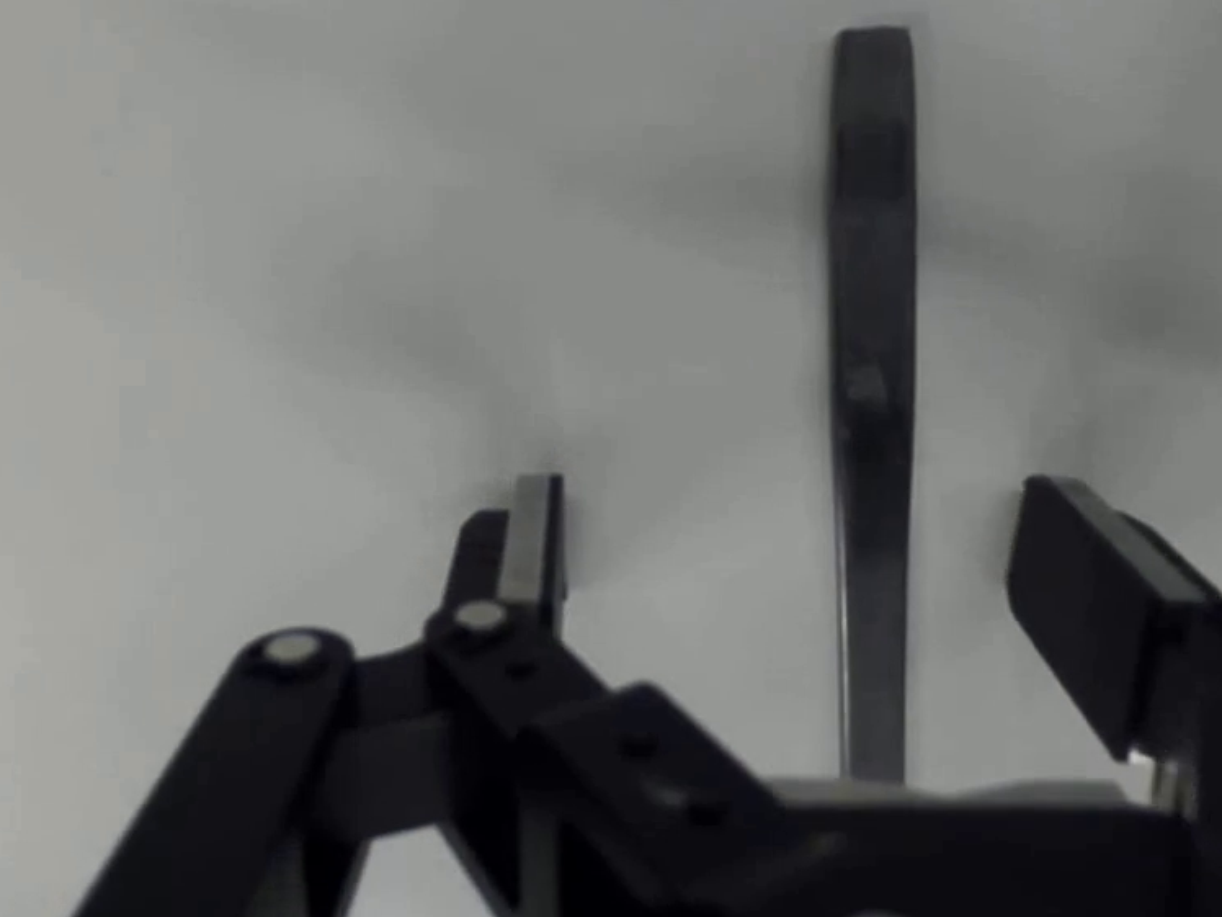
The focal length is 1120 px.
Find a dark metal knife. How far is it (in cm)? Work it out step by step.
Pixel: (876, 350)
Edges: (830, 405), (914, 405)
Size in the image = 914 - 830 = 84 px
Physical size ≈ 1.2 cm
Distance = focal length * physical size / size in the image = 1120 * 1.2 / 84 = 16.0 cm
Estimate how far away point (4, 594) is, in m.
0.166
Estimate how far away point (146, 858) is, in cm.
8.6
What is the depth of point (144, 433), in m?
0.162
